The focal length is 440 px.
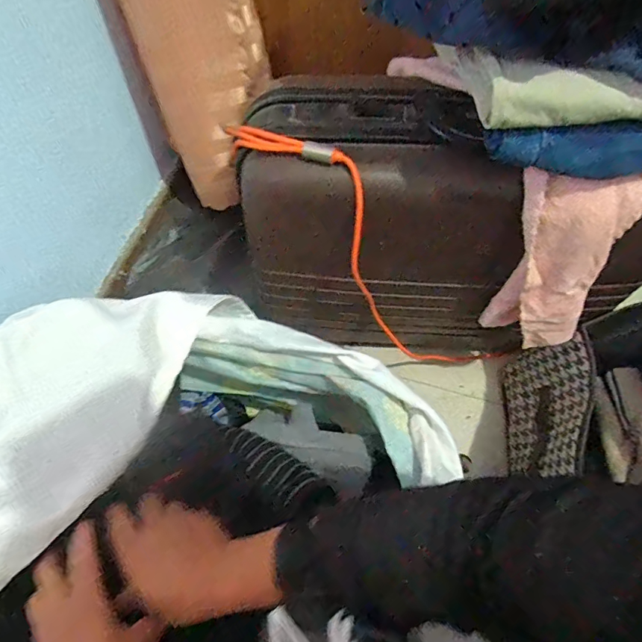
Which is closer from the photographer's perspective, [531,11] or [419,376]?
[531,11]

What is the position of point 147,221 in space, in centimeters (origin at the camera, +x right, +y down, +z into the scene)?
(-31.1, -17.9, 78.7)

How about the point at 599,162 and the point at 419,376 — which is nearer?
the point at 599,162

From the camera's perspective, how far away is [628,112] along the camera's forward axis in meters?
0.334

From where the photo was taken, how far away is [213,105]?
0.657m

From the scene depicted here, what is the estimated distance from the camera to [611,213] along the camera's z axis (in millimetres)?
436

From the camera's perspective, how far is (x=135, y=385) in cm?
44.0

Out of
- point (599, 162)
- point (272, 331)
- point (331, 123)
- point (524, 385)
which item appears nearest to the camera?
point (599, 162)

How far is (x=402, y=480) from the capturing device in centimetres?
43.7

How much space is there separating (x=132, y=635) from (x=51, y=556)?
0.107 meters

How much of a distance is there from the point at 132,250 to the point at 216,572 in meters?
0.579

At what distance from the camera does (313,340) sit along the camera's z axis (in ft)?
1.656

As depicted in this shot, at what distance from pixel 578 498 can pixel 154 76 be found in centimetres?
77.9

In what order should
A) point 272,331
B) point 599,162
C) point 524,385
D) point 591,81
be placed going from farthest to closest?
point 524,385, point 272,331, point 599,162, point 591,81

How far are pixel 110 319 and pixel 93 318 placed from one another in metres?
0.018

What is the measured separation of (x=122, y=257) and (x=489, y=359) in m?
0.663

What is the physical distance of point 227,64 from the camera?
2.015 feet

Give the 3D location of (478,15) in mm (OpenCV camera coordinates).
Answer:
(132, -258, 370)

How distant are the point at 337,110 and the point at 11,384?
1.440 ft

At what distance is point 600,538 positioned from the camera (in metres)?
0.479

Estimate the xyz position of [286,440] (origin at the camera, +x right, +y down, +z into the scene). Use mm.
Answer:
(-41, 142, 521)

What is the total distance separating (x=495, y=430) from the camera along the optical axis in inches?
28.49
